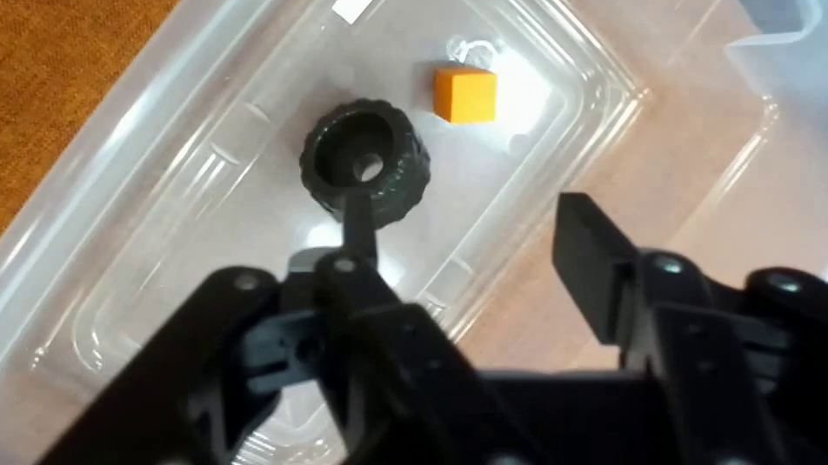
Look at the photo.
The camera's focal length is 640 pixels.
the orange cube seen at column 465, row 100 real width (millimeters)	32
